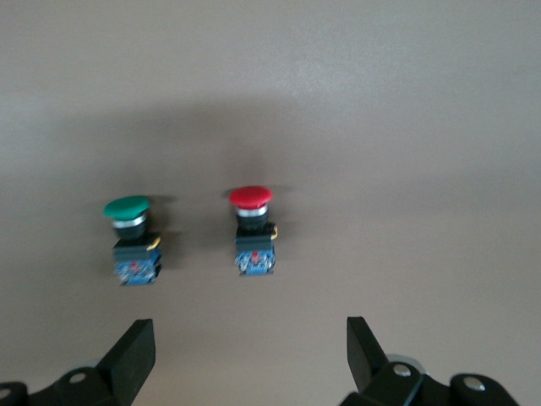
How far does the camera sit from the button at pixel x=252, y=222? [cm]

30 cm

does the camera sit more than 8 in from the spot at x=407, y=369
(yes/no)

no

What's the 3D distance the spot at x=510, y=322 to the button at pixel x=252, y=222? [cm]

32 cm

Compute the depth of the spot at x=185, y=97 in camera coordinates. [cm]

29 cm

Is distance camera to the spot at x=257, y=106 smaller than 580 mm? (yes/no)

yes

